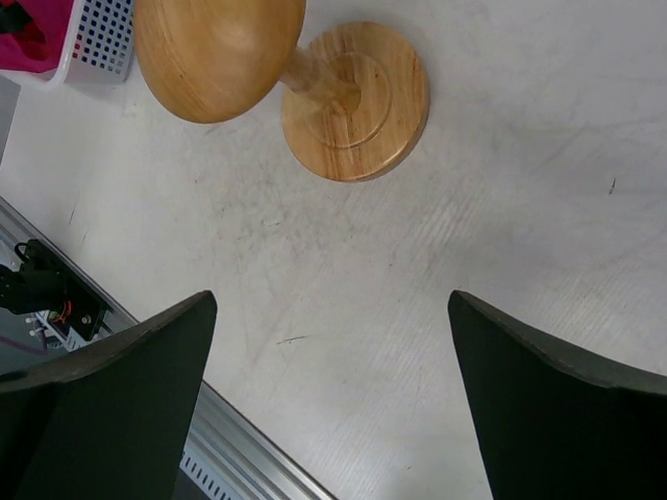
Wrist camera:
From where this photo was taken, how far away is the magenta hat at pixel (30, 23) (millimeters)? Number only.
425
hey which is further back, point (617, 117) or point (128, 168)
point (128, 168)
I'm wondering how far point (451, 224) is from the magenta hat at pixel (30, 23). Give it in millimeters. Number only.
483
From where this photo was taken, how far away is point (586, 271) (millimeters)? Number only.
343
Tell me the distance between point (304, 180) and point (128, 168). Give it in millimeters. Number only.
281
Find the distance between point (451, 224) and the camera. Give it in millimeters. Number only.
387
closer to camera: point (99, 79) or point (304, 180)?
point (304, 180)
